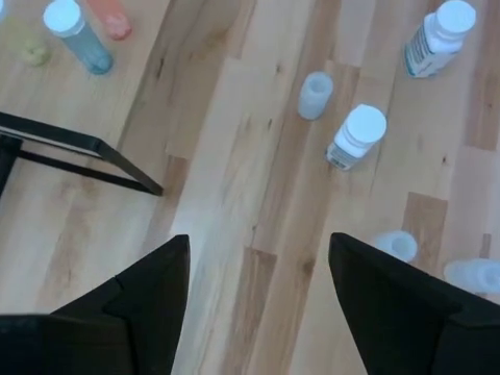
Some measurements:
**Is the orange-bodied bottle seen at (113, 16) rightward of where the gripper currently is?**
No

**The white-capped medicine bottle seen at (434, 46) — how much sideways and how much up or down to line up, in m? Roughly is fine.**
0.22 m right / 0.08 m up

**Is the cap seen at (64, 17) still farther away than 0.2 m along the line the tool tip is pointing?**
No

**What's the left-right and up-down distance between where the gripper is pointing and the cap seen at (64, 17), in m? Roughly is fine.**
0.13 m left / 0.09 m up

